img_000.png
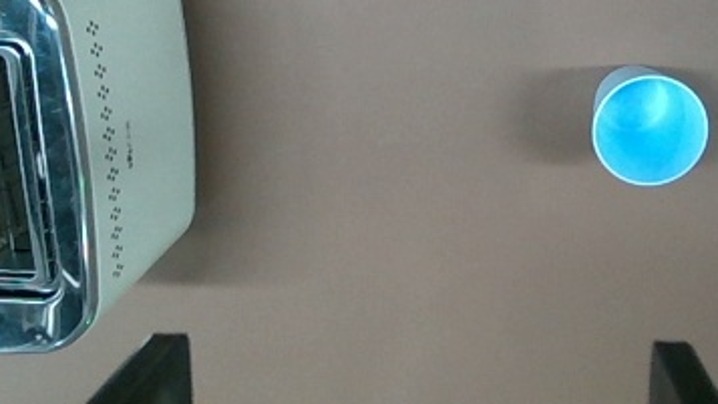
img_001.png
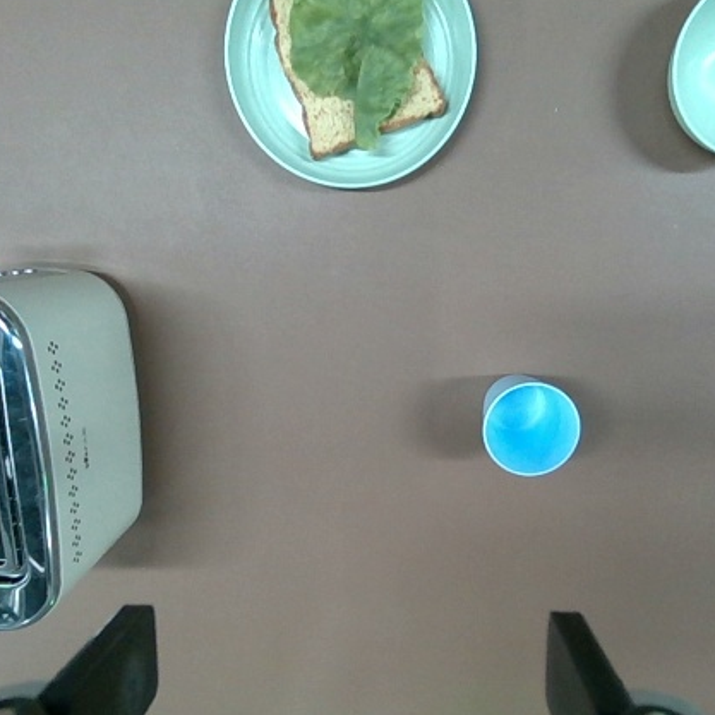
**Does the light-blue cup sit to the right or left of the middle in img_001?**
right

